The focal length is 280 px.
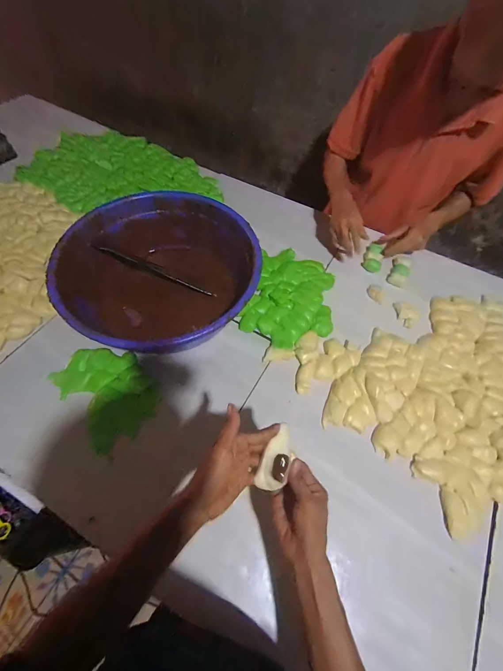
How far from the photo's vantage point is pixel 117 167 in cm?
94.8

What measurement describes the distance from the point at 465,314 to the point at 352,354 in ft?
1.02

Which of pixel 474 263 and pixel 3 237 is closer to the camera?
pixel 3 237

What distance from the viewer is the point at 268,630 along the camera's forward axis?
16.85 inches

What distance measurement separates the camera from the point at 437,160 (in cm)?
71.8

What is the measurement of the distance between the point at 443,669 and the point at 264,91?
5.260ft

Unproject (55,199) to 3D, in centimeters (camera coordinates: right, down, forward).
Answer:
(-59.9, -41.6, 86.1)

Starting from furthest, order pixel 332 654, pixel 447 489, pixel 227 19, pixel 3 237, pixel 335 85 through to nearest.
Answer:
1. pixel 335 85
2. pixel 227 19
3. pixel 3 237
4. pixel 447 489
5. pixel 332 654

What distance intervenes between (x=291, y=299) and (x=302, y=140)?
0.88 metres

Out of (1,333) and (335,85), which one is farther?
(335,85)

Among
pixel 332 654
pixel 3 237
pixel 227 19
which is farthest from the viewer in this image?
pixel 227 19

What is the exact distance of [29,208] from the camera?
820 mm

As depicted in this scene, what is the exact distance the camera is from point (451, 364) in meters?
0.63

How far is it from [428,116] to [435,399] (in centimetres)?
64.3

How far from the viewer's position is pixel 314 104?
3.561 feet

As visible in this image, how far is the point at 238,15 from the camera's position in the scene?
922mm

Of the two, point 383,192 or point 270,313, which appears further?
point 383,192

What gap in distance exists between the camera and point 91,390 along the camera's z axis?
1.895 feet

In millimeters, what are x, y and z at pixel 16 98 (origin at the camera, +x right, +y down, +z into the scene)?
(-1012, -1019, 1208)

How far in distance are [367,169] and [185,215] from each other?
0.54m

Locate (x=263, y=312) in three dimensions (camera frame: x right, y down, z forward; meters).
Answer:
(0.029, -0.057, 0.695)

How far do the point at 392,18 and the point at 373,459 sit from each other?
1272 mm

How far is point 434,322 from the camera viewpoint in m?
0.69
